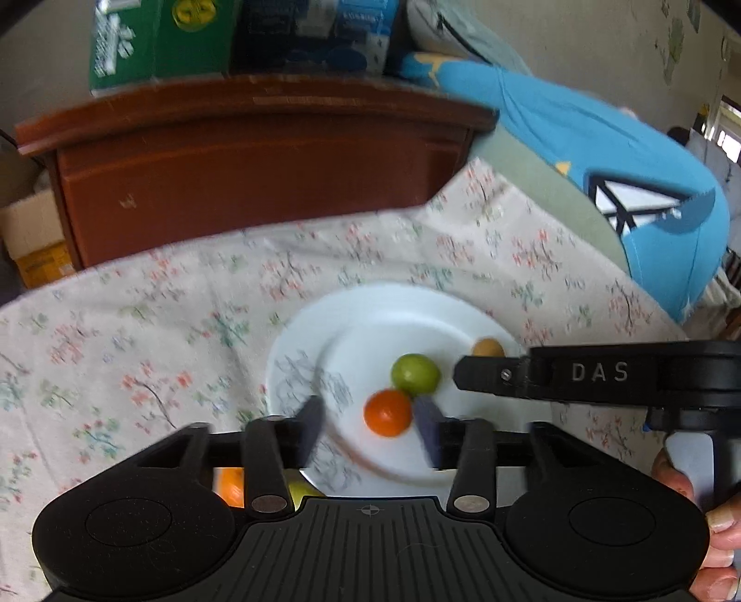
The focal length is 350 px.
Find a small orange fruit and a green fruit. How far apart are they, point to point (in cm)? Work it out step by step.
Small orange fruit: at (387, 412), depth: about 19.9 cm
Green fruit: at (415, 375), depth: about 22.0 cm
Offset across the image: about 2.7 cm
Depth offset = 22.0 - 19.9 = 2.1 cm
Distance = sqrt(offset across the image^2 + depth offset^2) = sqrt(2.7^2 + 2.1^2) = 3.4 cm
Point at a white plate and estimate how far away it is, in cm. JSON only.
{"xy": [338, 352], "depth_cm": 24.9}
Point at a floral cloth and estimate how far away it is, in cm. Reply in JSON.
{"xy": [114, 356], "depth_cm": 20.7}
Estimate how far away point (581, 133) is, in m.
0.265
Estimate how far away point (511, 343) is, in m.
0.277
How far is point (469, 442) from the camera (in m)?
0.087
